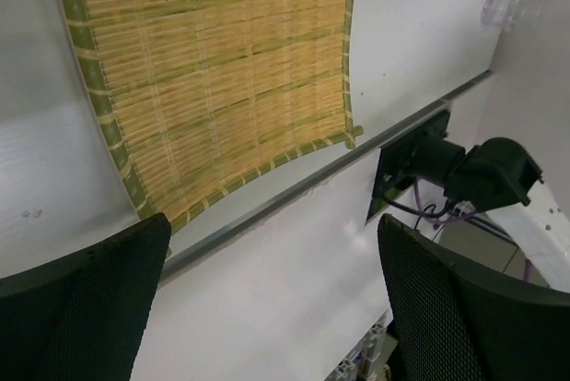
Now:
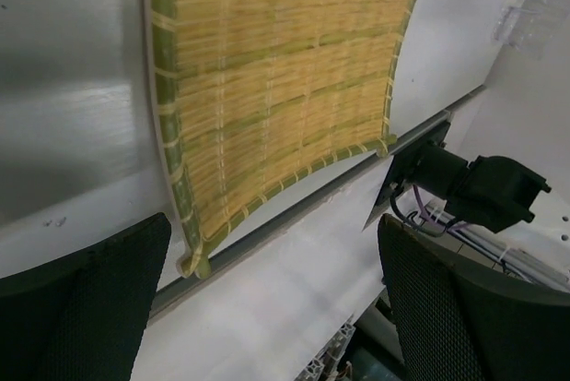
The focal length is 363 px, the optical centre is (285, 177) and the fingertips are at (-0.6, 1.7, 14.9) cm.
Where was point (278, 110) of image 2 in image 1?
[222, 113]
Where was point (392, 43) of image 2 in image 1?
[339, 43]
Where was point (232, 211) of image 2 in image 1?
[191, 203]
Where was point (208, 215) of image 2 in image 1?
[164, 205]
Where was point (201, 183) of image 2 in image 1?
[153, 178]
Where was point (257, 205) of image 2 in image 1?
[218, 197]
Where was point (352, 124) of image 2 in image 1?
[312, 120]
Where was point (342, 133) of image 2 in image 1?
[302, 129]
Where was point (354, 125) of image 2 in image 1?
[314, 121]
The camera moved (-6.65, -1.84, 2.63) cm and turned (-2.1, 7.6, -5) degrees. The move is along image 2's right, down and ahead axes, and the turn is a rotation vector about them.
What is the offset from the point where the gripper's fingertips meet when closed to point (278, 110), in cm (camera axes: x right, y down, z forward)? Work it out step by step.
In image 1: (222, 113)
Lens distortion: small
Without the rotation = (222, 113) rotated by (2.1, -7.6, 5) degrees = (177, 89)
Disparity in x = 177 - 278 = -101 px
Pixels from centre = 177 - 285 = -108 px
Depth = (focal length × move right - pixels from centre × move ahead) / disparity = (363 × (-6.65) - (-108) × 2.63) / (-101) = (-2413.95 - (-284.04)) / (-101) = -2129.91 / (-101) = 21.1 cm
Right of the camera = (x - centre x) × depth / focal length = (278 - 285) × 21.1 / 363 = -0.4 cm
Down from the camera = (y - centre y) × depth / focal length = (110 - 177) × 21.1 / 363 = -3.9 cm
Offset = (right, down, depth) - fingertips = (-0.4, -3.9, 21.1) - (-0.6, 1.7, 14.9) = (0.2, -5.6, 6.2) cm
Between the fingers? no
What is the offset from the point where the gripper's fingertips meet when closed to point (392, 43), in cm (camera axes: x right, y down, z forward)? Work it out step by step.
In image 1: (339, 43)
Lens distortion: small
Without the rotation = (339, 43) rotated by (2.1, -7.6, 5) degrees = (303, 33)
Disparity in x = 303 - 392 = -89 px
Pixels from centre = 303 - 285 = 18 px
Depth = (focal length × move right - pixels from centre × move ahead) / disparity = (363 × (-6.65) - 18 × 2.63) / (-89) = (-2413.95 - 47.34) / (-89) = -2461.29 / (-89) = 27.7 cm
Right of the camera = (x - centre x) × depth / focal length = (392 - 285) × 27.7 / 363 = 8.2 cm
Down from the camera = (y - centre y) × depth / focal length = (43 - 177) × 27.7 / 363 = -10.2 cm
Offset = (right, down, depth) - fingertips = (8.2, -10.2, 27.7) - (-0.6, 1.7, 14.9) = (8.8, -11.9, 12.8) cm
Between the fingers? no
